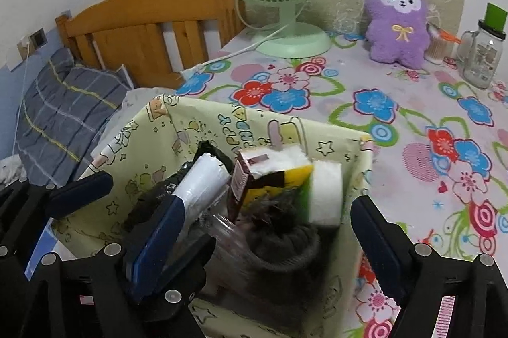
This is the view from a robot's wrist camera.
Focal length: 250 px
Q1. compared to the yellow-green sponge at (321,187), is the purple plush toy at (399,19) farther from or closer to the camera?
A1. farther

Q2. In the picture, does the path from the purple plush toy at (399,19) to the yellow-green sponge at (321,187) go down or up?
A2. down

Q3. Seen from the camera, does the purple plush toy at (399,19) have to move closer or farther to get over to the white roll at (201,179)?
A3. closer

